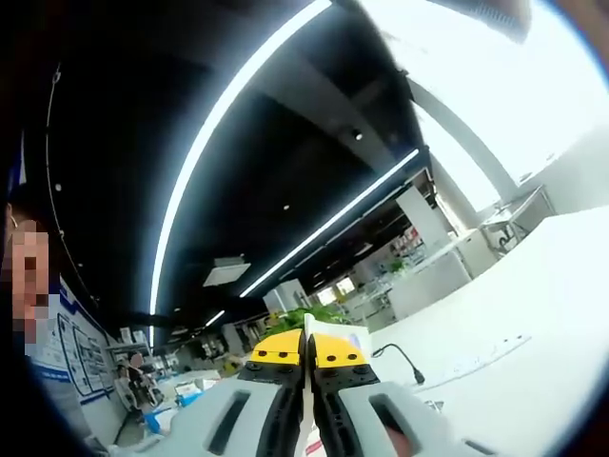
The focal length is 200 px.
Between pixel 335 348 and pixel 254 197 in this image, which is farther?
pixel 254 197

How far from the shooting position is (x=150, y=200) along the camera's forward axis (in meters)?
1.87

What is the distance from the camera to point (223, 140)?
184.9cm

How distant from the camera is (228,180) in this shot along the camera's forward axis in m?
2.35

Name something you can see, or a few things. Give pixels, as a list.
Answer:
- thin white paper-like sheet (334, 332)

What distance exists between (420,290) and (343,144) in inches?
92.81

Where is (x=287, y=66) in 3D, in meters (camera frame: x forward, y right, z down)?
(1.411, -0.279, -1.612)

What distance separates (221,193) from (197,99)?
1361 mm

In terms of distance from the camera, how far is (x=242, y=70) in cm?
105.5

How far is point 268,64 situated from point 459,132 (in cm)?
220.1

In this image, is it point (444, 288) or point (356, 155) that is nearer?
point (444, 288)

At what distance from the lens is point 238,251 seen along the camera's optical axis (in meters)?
3.80

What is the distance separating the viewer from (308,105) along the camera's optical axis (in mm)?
1907

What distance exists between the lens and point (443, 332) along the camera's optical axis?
0.46 metres

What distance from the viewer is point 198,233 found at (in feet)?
9.31

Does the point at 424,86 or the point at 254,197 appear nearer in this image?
the point at 424,86

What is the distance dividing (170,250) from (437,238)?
5.79 m

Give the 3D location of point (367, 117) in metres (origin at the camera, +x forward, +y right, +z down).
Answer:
(2.416, 0.707, -1.639)
